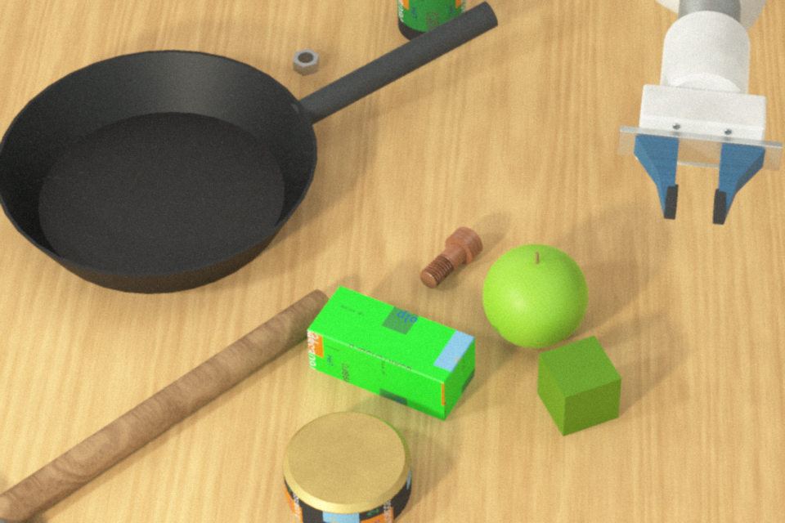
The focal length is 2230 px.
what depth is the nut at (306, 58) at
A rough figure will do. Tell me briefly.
Looks like 1.8 m.
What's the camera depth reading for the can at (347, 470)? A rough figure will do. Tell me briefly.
Around 1.5 m.
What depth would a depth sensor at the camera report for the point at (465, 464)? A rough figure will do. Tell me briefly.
1.5 m, roughly.
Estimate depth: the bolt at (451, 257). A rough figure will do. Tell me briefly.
I'd say 1.6 m.
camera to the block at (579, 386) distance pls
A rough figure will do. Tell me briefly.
It's 1.5 m away.
